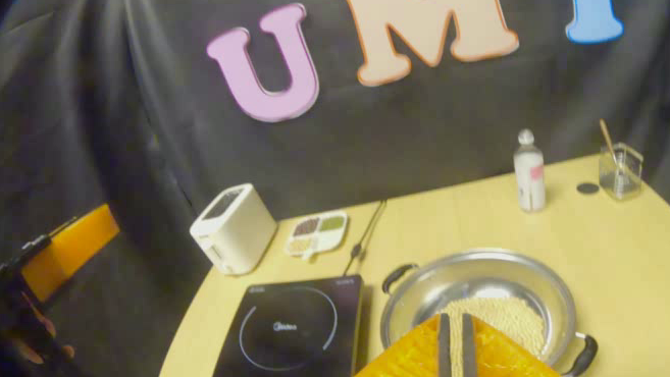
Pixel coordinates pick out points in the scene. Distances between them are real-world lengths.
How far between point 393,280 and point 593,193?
0.51 metres

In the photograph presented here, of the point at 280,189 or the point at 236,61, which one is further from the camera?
the point at 280,189

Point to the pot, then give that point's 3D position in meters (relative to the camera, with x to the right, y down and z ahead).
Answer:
[482,302], at (0.229, 0.217, 0.465)

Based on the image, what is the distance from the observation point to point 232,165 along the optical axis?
3.069ft

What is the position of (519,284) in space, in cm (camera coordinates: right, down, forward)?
(28.5, 18.3, 44.3)

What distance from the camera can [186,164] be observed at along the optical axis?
970 mm

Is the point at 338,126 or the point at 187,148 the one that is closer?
the point at 338,126

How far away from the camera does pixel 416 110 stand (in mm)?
736

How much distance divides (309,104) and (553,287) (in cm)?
67.4

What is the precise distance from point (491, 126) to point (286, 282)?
62.5 centimetres

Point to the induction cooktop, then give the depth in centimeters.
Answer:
(290, 343), 49.7 centimeters

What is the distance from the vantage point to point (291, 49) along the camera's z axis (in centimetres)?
69.9

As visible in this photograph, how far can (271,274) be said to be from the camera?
79.1 centimetres

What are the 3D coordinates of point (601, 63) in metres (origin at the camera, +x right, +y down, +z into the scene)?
(0.610, -0.361, 0.538)

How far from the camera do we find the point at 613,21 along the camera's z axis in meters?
0.46

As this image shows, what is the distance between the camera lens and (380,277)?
0.64 meters

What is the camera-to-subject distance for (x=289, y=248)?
845mm

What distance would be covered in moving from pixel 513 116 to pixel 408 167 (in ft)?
1.01

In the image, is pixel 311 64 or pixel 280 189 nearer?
pixel 311 64
